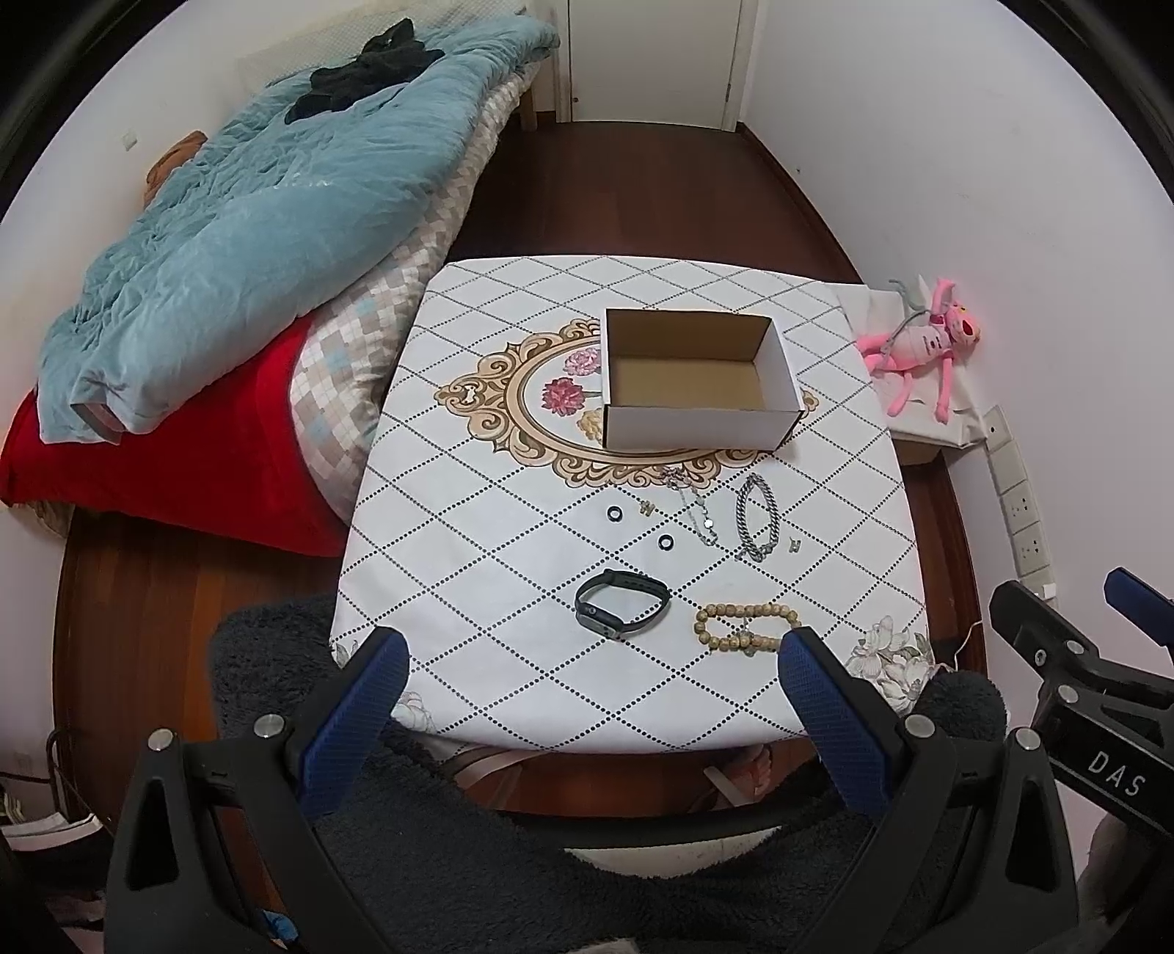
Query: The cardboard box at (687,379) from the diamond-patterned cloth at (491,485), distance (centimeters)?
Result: 23.1
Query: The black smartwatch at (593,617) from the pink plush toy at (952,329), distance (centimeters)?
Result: 93.7
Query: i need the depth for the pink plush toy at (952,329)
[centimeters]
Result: 67.1
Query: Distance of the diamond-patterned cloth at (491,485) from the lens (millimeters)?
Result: 413
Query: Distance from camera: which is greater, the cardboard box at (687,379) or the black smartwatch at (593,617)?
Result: cardboard box
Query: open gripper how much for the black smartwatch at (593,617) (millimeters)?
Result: 69
